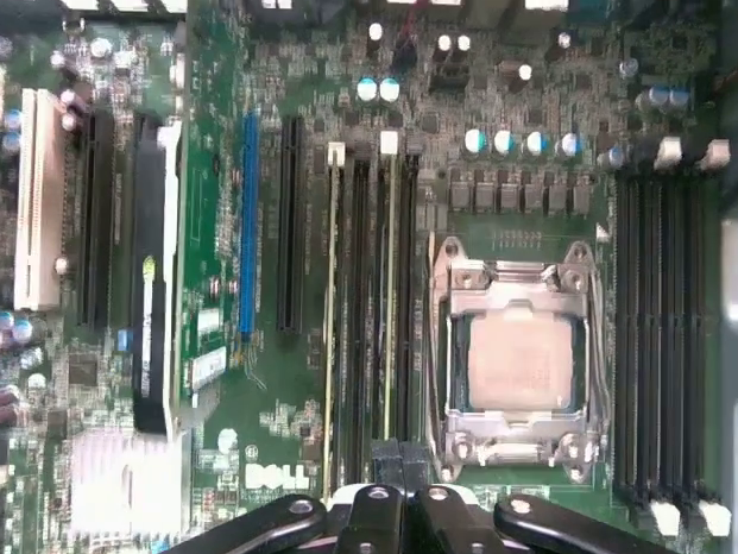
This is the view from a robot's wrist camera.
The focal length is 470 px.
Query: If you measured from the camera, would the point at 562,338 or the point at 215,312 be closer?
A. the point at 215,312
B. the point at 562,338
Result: A.
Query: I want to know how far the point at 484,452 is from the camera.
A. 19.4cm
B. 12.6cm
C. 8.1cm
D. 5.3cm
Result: A.
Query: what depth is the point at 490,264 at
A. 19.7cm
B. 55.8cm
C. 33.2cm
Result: A.
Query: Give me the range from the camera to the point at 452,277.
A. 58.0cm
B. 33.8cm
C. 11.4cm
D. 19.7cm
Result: D.
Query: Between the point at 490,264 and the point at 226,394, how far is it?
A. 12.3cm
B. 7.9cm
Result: A.
